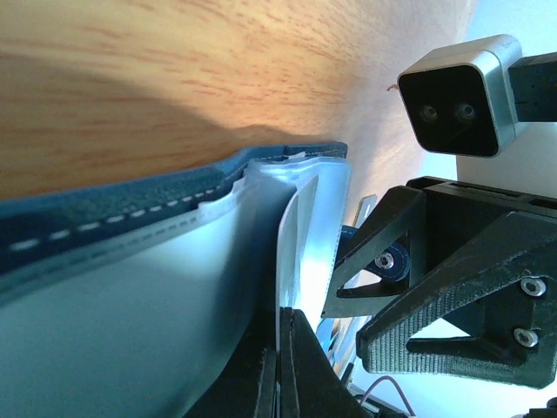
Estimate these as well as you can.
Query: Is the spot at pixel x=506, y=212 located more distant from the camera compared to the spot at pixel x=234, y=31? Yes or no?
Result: yes
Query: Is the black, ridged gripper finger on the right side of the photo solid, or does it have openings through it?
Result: It has openings through it.
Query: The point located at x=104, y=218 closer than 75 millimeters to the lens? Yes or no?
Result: yes
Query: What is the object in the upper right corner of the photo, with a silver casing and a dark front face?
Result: It appears to be a camera module with a silver casing and a black front.
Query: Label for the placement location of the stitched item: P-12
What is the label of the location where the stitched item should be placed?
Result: P-12
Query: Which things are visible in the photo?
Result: A wooden surface, a pale item with a dark blue stitched edge, black gripper parts with metal screws, and a silver and black camera module are visible.
